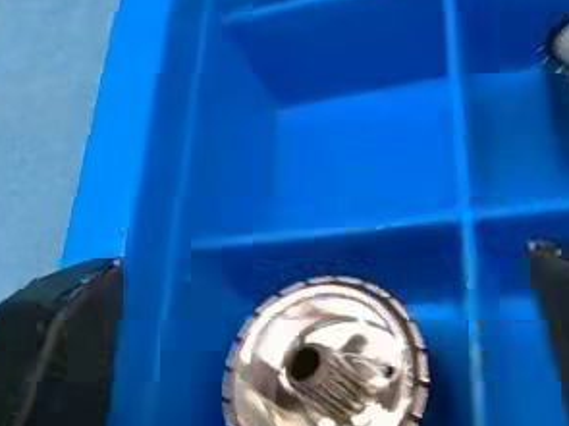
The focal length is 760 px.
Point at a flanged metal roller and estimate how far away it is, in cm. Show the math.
Location: (326, 386)
Edges: (222, 390), (431, 390)
Apparent span = 431 - 222 = 209 px
Physical span ≈ 3.5 cm
Depth = focal length × physical span / apparent span = 760 × 3.5 / 209 = 12.7 cm
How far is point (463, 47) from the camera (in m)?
0.163
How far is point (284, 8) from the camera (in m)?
0.166
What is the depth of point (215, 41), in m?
0.168
